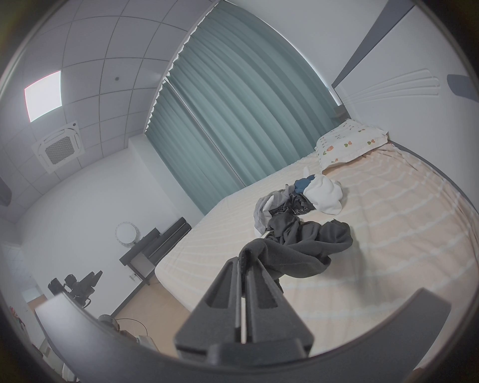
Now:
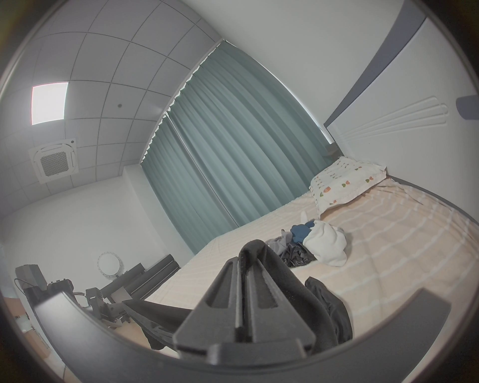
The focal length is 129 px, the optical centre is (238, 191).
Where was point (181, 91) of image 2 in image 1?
[179, 54]
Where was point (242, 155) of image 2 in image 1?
[248, 116]
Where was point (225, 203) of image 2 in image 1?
[232, 164]
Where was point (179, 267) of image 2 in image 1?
[191, 227]
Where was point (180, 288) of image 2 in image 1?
[195, 242]
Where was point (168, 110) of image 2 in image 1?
[168, 75]
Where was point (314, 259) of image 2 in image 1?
[313, 208]
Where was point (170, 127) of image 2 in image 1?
[171, 92]
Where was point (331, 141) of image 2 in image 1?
[339, 103]
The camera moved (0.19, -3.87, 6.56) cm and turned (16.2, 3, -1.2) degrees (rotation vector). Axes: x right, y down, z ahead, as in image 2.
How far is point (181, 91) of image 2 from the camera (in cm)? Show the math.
Same point in image 1: (179, 54)
Lens distortion: too large to triangulate
Depth ≈ 184.7 cm
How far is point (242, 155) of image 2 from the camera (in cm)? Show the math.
Same point in image 1: (248, 116)
Lens distortion: too large to triangulate
Depth ≈ 174.4 cm
